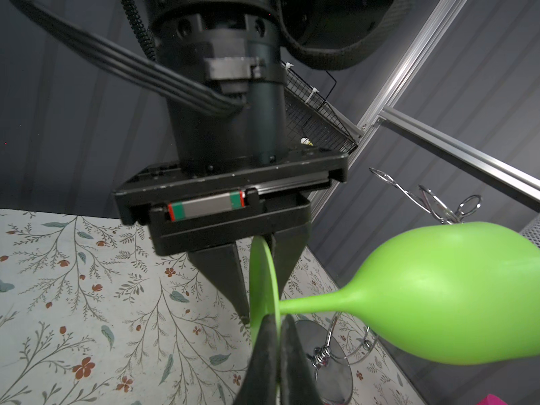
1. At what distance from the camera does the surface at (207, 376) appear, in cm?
I'd estimate 31.8 cm.
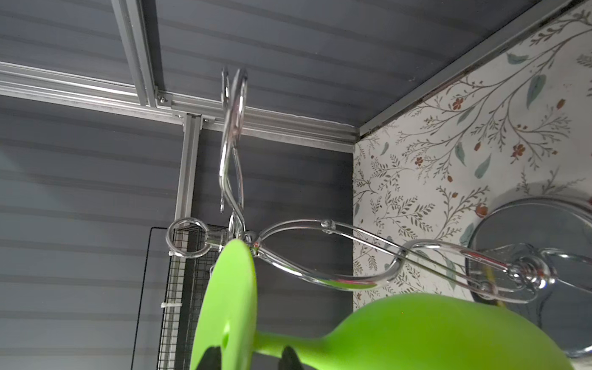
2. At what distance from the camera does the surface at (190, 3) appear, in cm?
I'd estimate 36.5 cm.
